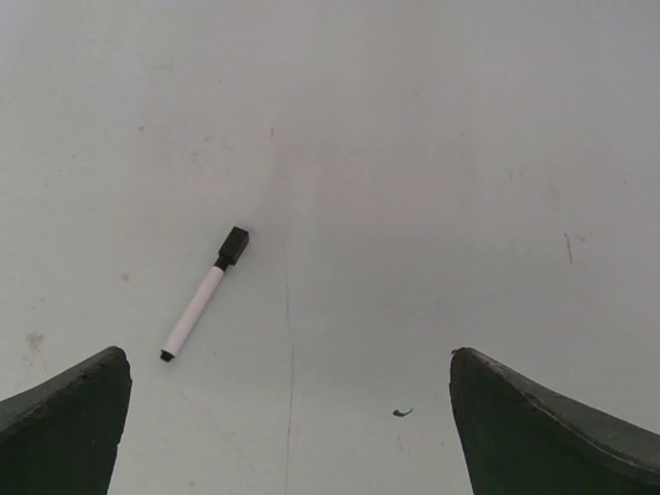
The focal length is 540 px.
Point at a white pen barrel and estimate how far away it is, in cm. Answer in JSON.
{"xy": [208, 285], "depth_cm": 36.1}
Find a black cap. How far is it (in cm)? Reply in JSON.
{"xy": [234, 246], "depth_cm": 36.9}
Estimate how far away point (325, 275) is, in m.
0.37
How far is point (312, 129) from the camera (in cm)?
43.1
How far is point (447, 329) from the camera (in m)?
0.35
